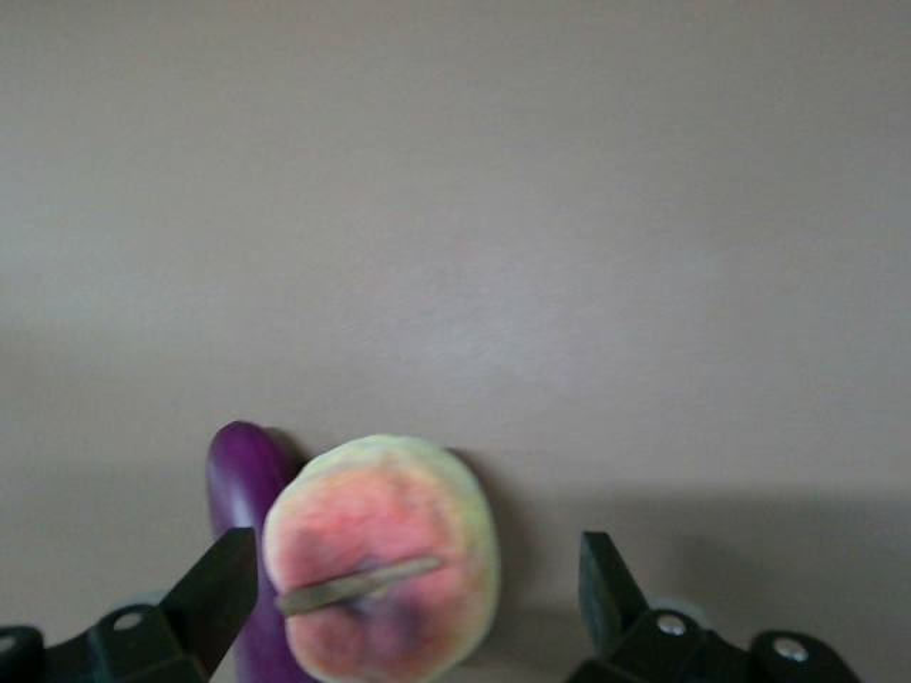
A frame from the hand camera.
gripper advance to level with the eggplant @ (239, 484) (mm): 51
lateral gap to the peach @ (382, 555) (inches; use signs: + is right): -0.5
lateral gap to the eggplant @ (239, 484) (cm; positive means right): -7.4
